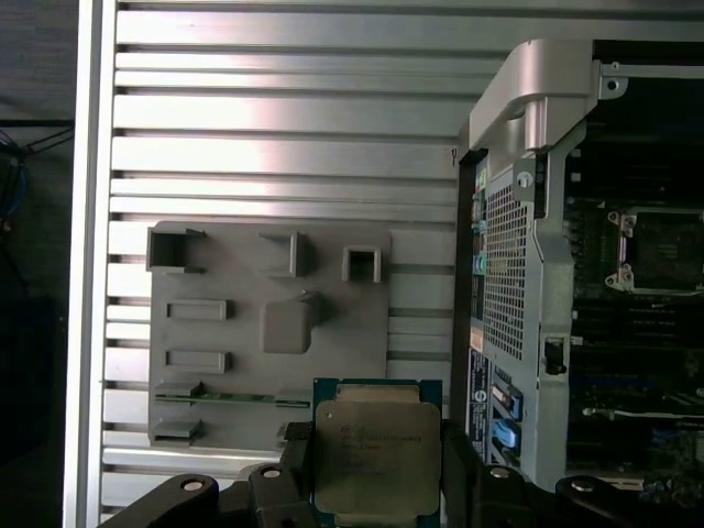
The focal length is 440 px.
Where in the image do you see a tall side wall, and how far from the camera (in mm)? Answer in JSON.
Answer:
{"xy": [517, 219], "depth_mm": 271}

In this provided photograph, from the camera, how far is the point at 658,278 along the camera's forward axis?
1.216 ft

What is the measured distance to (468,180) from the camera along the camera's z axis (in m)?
0.381

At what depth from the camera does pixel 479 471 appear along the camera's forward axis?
0.377ft

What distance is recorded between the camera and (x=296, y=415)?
39.5 centimetres

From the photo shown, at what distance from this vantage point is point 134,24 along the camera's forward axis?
41.0cm

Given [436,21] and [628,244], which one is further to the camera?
[436,21]

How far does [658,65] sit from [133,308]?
1.427ft

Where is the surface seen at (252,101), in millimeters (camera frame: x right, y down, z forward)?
(-91, -156, 407)

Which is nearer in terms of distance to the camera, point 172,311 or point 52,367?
point 172,311

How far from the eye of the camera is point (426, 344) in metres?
0.401

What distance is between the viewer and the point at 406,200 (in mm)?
402

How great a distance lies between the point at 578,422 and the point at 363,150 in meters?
0.306

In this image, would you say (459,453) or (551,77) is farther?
(551,77)

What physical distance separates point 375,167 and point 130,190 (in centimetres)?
23.3

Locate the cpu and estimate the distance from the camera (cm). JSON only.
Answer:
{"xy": [375, 457], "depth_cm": 14.7}

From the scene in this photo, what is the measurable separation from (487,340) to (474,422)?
9.7 centimetres

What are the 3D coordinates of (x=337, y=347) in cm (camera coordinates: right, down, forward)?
(-1.2, 7.1, 39.7)

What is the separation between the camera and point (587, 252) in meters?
0.371
